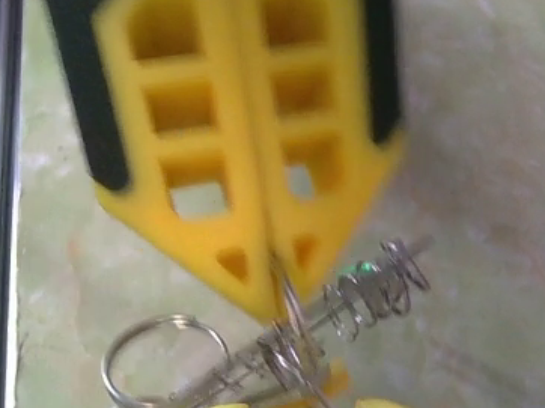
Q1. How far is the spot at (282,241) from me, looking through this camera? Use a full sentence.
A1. From the lens, the spot at (282,241) is about 9.9 cm away.

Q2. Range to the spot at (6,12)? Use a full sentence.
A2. Measured from the camera, the spot at (6,12) is 31.4 cm away.

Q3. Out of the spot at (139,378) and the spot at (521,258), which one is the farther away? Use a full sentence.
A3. Comparing the spot at (521,258) and the spot at (139,378), the more distant object is the spot at (521,258).

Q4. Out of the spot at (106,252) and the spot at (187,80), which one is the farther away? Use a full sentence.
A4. In this photo, of the spot at (106,252) and the spot at (187,80), the more distant one is the spot at (106,252).

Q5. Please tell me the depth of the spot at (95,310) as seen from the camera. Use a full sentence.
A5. The camera sees the spot at (95,310) at a depth of 26.5 cm.

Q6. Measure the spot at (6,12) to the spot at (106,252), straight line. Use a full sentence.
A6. Measured point to point, the spot at (6,12) and the spot at (106,252) are 14.5 cm apart.

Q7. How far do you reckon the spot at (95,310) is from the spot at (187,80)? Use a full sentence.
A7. The segment joining the spot at (95,310) and the spot at (187,80) has a length of 20.0 cm.

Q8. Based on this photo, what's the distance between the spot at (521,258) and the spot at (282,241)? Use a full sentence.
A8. From the spot at (521,258) to the spot at (282,241) it is 24.3 cm.

